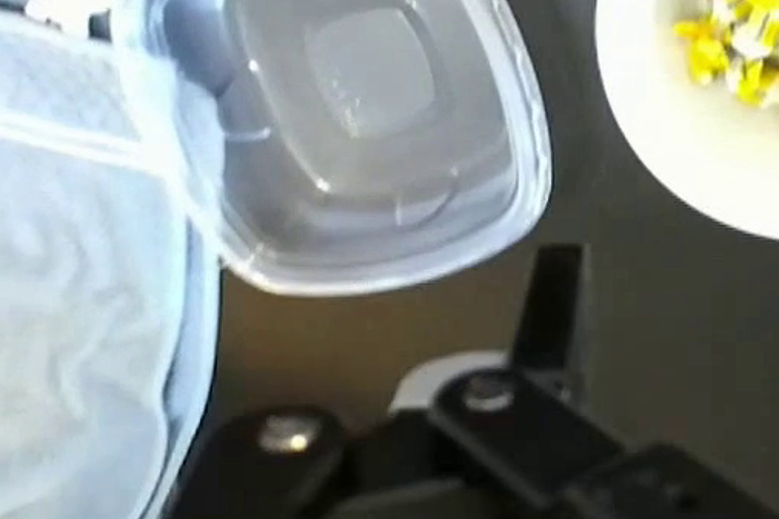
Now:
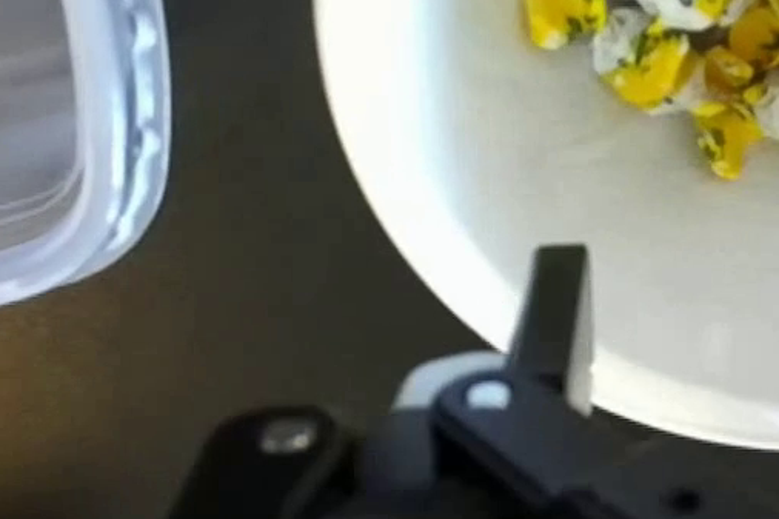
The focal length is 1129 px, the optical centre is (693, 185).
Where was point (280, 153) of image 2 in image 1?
[595, 178]
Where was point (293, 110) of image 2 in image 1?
[597, 153]
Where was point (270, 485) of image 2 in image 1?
on the gripper
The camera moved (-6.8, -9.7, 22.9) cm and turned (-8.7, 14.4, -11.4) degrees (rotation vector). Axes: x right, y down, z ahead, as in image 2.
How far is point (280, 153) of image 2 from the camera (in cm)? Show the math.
Same point in image 1: (595, 178)
Lens distortion: small
Corrected for the turn = (595, 178) rotated by (8.7, -14.4, 11.4) degrees = (316, -50)
Shift in y = -50 − 153 = -203 px
Pixels from centre = -50 − 185 = -235 px
Depth = (focal length × move down − pixels from centre × move ahead) ÷ shift = (1129 × (-9.7) − (-235) × 22.9) ÷ (-203) = (-10951.3 − (-5381.5)) ÷ (-203) = -5569.8 ÷ (-203) = 27.4 cm
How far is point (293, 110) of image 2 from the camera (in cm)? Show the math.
Same point in image 1: (597, 153)
Lens distortion: small
Corrected for the turn = (597, 153) rotated by (8.7, -14.4, 11.4) degrees = (322, -77)
Shift in y = -77 − 110 = -187 px
Pixels from centre = -77 − 185 = -262 px
Depth = (focal length × move down − pixels from centre × move ahead) ÷ shift = (1129 × (-9.7) − (-262) × 22.9) ÷ (-187) = (-10951.3 − (-5999.8)) ÷ (-187) = -4951.5 ÷ (-187) = 26.5 cm
